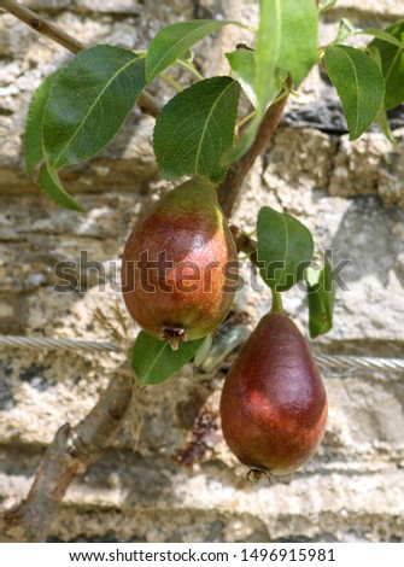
Does the width of the ripe pear @ (181,266) exceed 37 millimetres?
(a) Yes
(b) No
Answer:
a
Distance between the ripe pear @ (181,266) and the green leaf @ (91,103) please
(a) 53 millimetres
(b) 101 millimetres
Answer:
b
What does the ripe pear @ (181,266) measure lengthwise?
(a) 45 millimetres
(b) 25 millimetres
(c) 14 millimetres
(d) 82 millimetres
Answer:
d
Determine the physical width of the green leaf @ (91,103).
(a) 39 millimetres
(b) 8 millimetres
(c) 18 millimetres
(d) 84 millimetres
Answer:
a
Find the distance between the ripe pear @ (181,266) and the camera.
(a) 188 millimetres
(b) 522 millimetres
(c) 314 millimetres
Answer:
b
The green leaf @ (91,103) — how long is it?
(a) 69 millimetres
(b) 40 millimetres
Answer:
a
